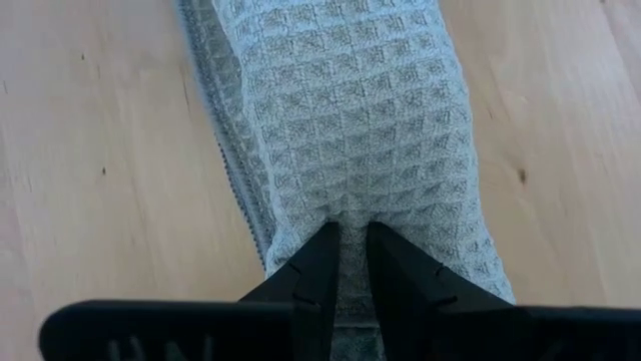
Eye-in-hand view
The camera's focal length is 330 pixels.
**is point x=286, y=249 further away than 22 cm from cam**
nope

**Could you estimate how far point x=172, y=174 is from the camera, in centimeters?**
approx. 11 cm

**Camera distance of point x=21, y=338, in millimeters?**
approx. 111 mm

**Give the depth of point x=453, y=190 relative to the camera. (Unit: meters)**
approx. 0.09 m

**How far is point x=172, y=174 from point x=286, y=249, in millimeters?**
approx. 49 mm

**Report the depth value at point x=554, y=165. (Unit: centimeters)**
approx. 11 cm

